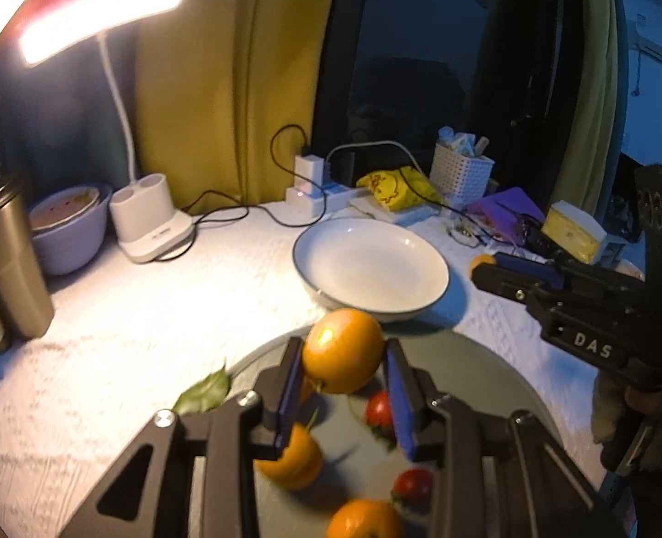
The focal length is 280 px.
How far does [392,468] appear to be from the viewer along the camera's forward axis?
6.03 inches

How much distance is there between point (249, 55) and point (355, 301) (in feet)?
1.142

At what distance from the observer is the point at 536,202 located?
82.5 centimetres

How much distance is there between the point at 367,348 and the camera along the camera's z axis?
0.106m

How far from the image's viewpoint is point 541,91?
2.161 feet

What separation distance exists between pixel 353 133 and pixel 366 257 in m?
0.319

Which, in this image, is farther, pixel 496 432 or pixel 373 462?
pixel 373 462

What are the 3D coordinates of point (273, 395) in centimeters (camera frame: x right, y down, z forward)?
(-1.9, 4.0, 8.2)

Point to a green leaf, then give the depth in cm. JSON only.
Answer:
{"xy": [203, 388], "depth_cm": 18.6}

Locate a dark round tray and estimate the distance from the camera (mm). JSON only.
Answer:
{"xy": [491, 384], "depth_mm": 212}

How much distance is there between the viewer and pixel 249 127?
14.34 inches

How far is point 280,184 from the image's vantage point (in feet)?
1.473

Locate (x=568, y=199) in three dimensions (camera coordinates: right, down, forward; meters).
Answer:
(0.855, -0.261, 0.726)

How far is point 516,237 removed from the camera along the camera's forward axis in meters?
0.399

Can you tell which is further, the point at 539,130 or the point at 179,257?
the point at 539,130

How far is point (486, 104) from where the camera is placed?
74.8 centimetres

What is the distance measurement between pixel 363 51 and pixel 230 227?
41.6cm

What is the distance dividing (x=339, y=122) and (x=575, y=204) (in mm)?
917

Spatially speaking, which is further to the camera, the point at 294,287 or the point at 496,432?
the point at 294,287
